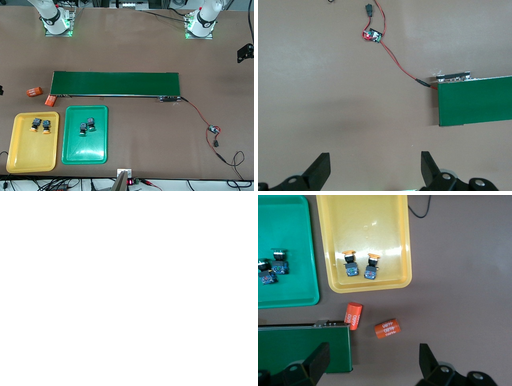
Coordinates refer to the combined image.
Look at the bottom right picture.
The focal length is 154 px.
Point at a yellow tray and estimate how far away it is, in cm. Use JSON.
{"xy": [365, 219], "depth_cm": 48.3}
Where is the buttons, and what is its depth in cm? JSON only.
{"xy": [350, 263], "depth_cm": 47.7}
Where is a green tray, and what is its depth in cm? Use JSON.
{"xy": [285, 219], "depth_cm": 47.5}
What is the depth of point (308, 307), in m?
0.521
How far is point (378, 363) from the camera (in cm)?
56.4
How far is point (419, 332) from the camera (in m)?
0.552
